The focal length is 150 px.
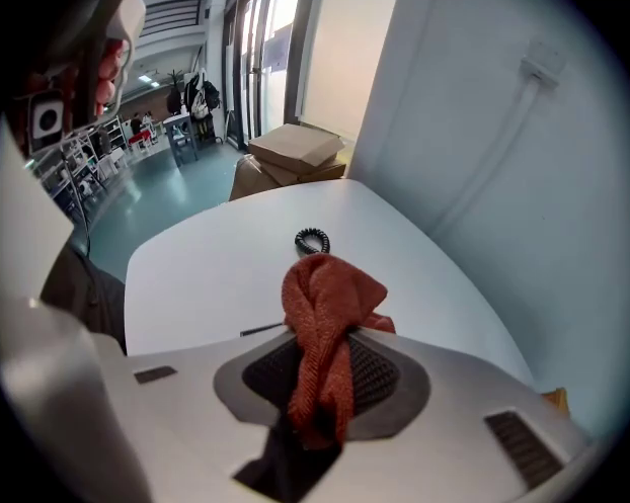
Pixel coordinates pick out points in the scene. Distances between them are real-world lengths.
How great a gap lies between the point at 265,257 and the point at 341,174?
41.7 centimetres

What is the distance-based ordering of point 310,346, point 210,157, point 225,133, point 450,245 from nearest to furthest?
point 310,346
point 450,245
point 210,157
point 225,133

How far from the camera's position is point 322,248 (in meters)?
0.236

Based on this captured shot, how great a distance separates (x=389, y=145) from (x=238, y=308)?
503 millimetres

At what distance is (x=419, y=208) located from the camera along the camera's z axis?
0.370 meters

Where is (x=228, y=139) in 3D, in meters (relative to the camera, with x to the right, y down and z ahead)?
(-1.690, -2.167, 2.347)

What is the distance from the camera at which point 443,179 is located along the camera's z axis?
0.286 metres

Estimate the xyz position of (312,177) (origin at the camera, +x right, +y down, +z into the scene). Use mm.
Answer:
(-8, -211, 411)

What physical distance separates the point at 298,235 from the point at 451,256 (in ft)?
1.396

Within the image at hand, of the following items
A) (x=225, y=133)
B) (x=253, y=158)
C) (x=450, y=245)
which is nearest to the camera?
(x=450, y=245)

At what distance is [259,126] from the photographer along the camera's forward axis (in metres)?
1.356

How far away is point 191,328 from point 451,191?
0.557 meters

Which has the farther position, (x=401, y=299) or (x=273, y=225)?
(x=273, y=225)

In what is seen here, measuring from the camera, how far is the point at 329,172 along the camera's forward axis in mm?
443

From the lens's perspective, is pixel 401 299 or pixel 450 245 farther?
pixel 450 245

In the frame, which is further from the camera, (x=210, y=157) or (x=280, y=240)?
(x=210, y=157)

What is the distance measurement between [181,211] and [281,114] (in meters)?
1.327

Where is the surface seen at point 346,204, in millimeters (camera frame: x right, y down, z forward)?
(72, -105, 332)

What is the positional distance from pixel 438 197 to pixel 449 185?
0.141ft

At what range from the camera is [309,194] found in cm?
33.9

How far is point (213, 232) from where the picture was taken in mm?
242

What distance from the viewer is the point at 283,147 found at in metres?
0.392

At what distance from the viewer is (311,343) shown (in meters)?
0.091
